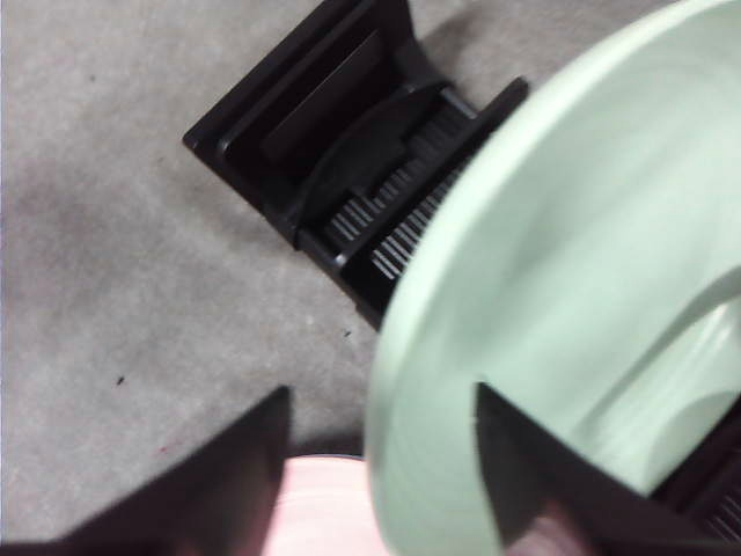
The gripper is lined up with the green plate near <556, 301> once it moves 5.7 cm right and 0.2 cm up.
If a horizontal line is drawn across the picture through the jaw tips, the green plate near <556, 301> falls above it.
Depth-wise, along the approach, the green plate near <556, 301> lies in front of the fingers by 5.2 cm.
